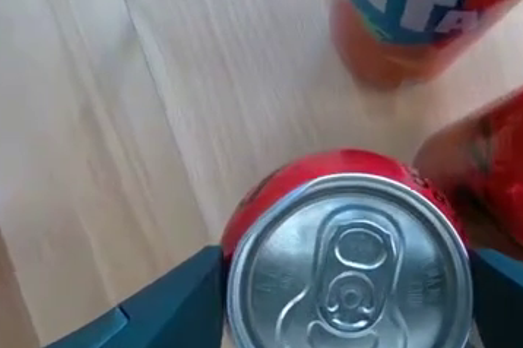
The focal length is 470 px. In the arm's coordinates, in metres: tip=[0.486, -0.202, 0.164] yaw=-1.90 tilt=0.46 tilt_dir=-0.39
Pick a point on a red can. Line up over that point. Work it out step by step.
Red can: pixel (348, 293)
Going straight down, the gripper lands at: (361, 266)
Gap right in the image ≈ -0.003 m
Gap up in the image ≈ -0.005 m
Image right, in the arm's axes = (cos(yaw), sin(yaw)) = (cos(-1.90), sin(-1.90)) = (-0.323, -0.946)
Image up, in the arm's axes = (-sin(yaw), cos(yaw)) = (0.946, -0.323)
Move = gap right × image right + gap up × image up = -0.003 × (-0.323, -0.946) + (-0.005) × (0.946, -0.323) = (-0.004, 0.004) m
Goal = tip + move = (0.486, -0.202) + (-0.004, 0.004) = (0.482, -0.198) m
Distance to move = √((-0.004)² + 0.004²) = 0.006 m
Already lined up (within 0.02 m)? 0.006 < 0.02, so yes
